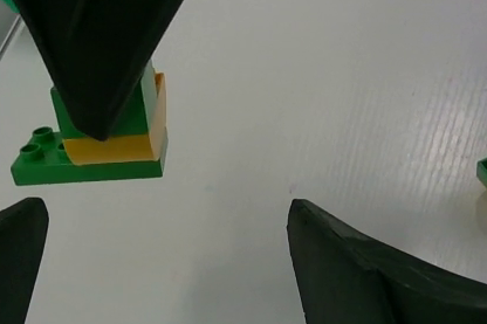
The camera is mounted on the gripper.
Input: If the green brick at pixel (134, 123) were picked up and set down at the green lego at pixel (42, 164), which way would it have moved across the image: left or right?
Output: left
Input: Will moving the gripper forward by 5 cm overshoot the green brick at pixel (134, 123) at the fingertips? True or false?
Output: true
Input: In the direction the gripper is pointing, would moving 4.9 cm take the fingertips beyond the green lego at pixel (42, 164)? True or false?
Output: true
